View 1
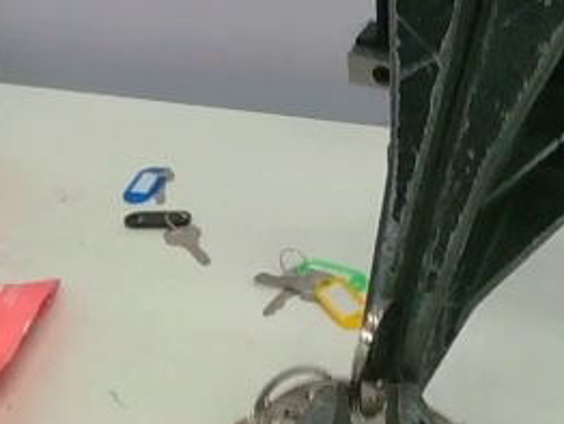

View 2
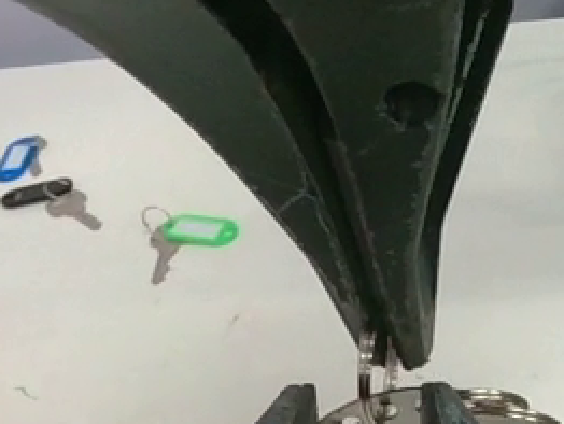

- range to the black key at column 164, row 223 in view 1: 62 cm
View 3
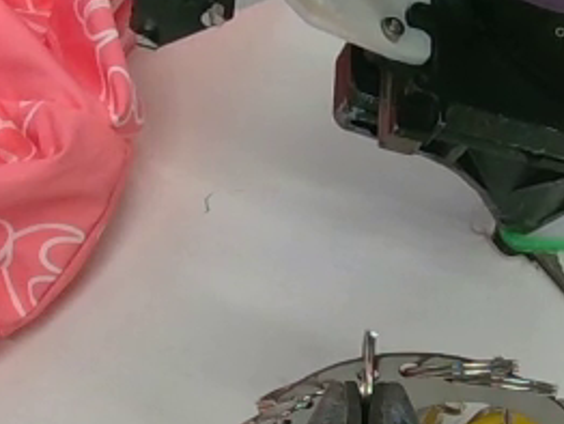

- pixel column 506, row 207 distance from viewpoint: 28 cm
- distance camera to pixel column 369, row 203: 34 cm
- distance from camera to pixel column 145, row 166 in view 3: 38 cm
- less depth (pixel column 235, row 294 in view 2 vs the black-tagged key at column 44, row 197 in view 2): Pixel column 235, row 294 in view 2
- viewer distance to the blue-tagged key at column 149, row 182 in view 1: 68 cm
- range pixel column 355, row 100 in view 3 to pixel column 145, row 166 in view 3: 19 cm
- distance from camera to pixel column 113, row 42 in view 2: 10 cm
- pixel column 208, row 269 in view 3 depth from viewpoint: 33 cm
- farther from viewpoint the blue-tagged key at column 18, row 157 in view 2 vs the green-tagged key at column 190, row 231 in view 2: The blue-tagged key
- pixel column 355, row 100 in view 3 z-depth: 21 cm
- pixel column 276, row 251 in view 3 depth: 33 cm
